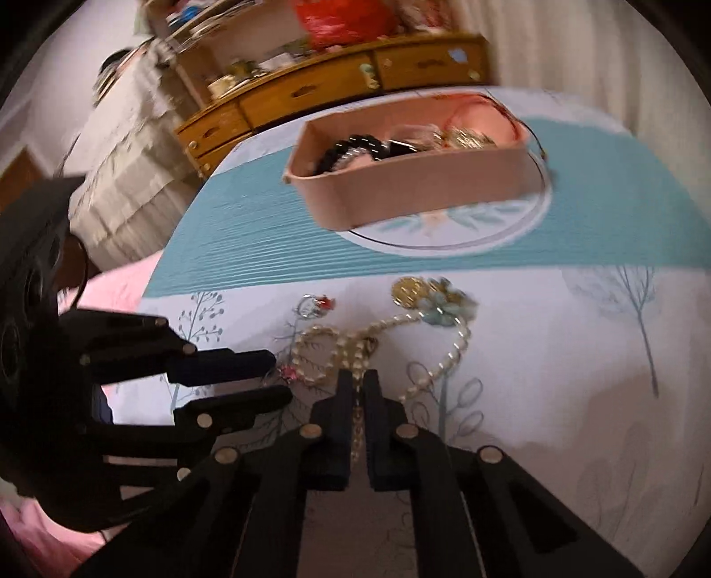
Does the point at (x=447, y=230) fall at a range of less than 10 cm from the camera? Write 1 for yes and 0 for no.
0
Does the pearls @ (x=355, y=352) fall at a range of less than 8 cm from the camera? Write 1 for yes and 0 for no.
0
Does the point at (x=291, y=383) fall at a range of less than 9 cm from the camera? Write 1 for yes and 0 for no.
0
Does the point at (x=413, y=468) fall at a range of less than 2.8 cm from the camera? Write 1 for yes and 0 for no.
0
Does the point at (x=470, y=165) fall at a range of less than 28 cm from the camera? Write 1 for yes and 0 for no.
1
